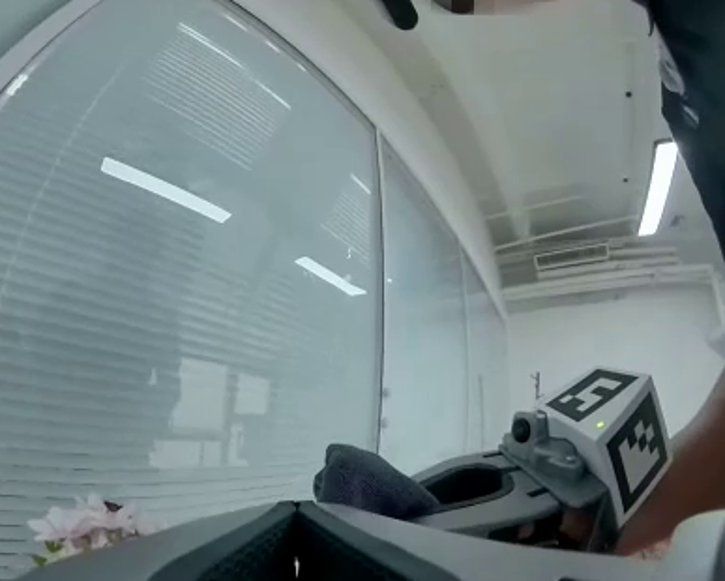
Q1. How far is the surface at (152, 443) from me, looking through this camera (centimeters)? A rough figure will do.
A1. 31 cm

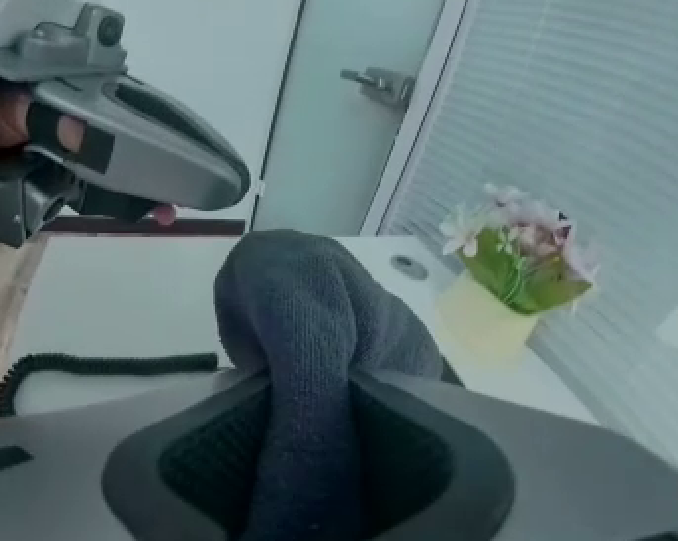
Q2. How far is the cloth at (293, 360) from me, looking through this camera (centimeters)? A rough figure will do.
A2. 10 cm

